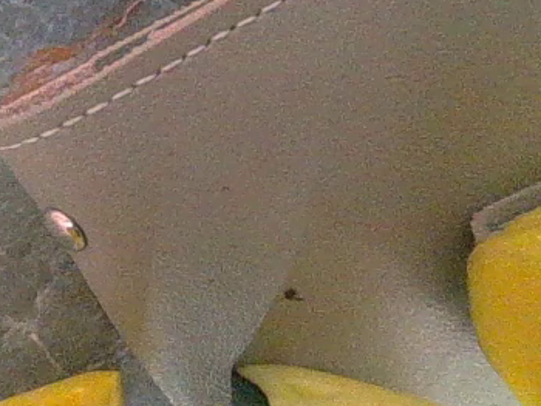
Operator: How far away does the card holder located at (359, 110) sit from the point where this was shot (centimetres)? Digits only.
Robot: 7.5
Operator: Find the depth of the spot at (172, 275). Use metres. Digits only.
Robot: 0.079
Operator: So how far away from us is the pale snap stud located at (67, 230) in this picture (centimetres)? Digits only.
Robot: 7.2
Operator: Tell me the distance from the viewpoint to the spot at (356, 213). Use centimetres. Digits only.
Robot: 8.1
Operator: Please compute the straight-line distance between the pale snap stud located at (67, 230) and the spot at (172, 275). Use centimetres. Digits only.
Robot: 1.5
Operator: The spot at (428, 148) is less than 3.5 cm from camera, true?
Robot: no
